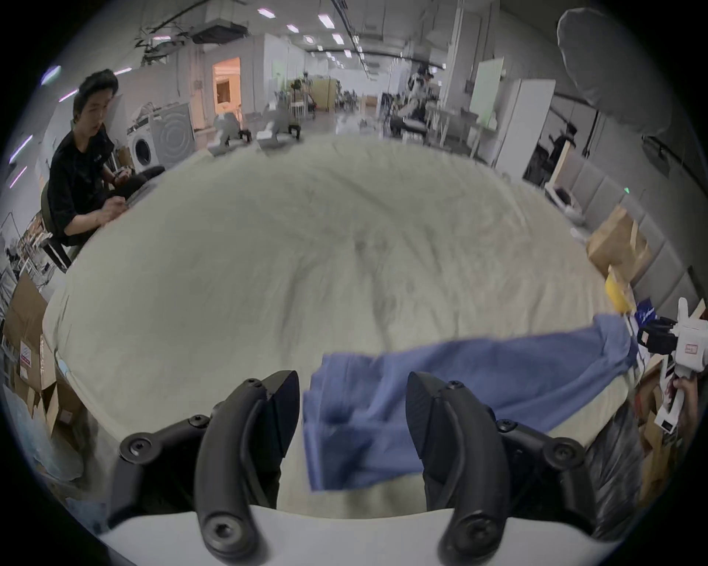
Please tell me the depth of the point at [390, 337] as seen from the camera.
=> ~202 millimetres.
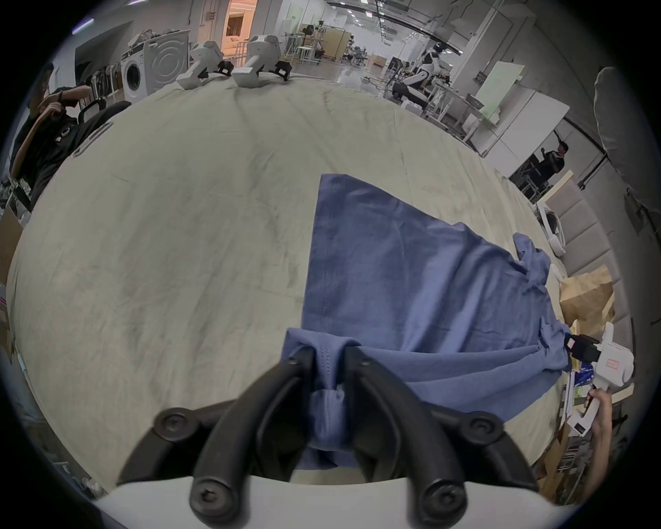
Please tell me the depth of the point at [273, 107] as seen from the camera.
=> ~300 millimetres.
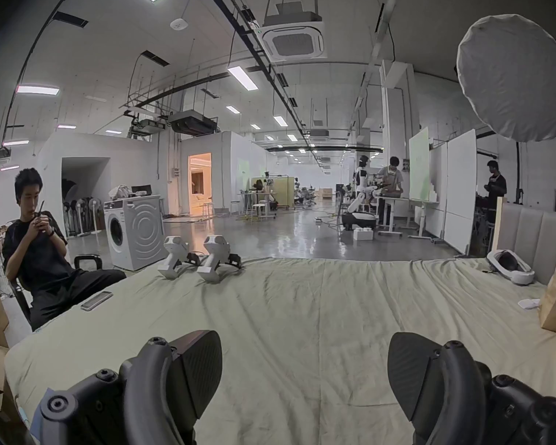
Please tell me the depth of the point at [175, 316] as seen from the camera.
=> ~537 millimetres.
